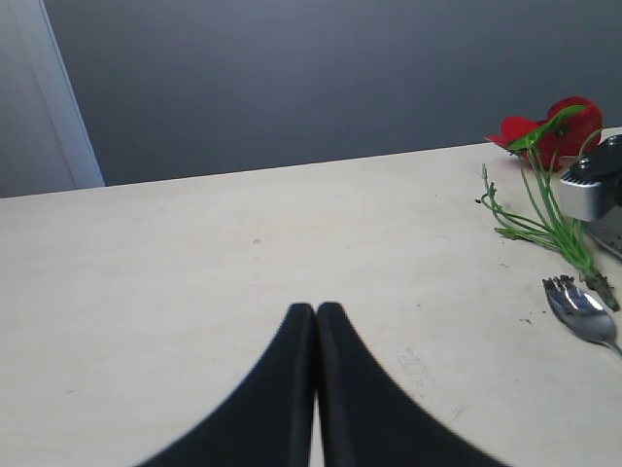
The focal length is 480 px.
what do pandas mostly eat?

pandas mostly eat bamboo.

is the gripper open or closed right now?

it looks closed

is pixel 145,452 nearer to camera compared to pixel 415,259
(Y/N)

Y.

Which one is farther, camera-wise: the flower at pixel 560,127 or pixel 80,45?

Pixel 80,45.

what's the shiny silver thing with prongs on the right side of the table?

a fork

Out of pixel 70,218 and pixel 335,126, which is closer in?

Pixel 70,218.

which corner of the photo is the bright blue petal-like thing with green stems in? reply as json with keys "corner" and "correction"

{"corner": "top right", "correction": "it's red, not blue"}

